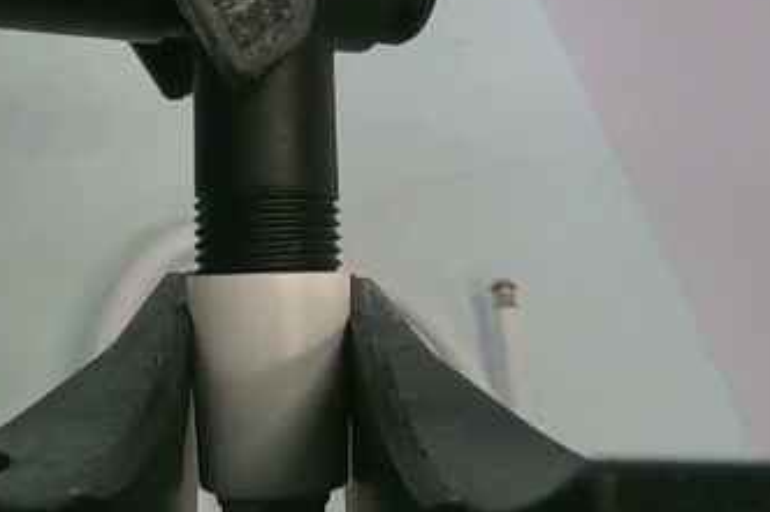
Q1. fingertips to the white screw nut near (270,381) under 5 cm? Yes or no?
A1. yes

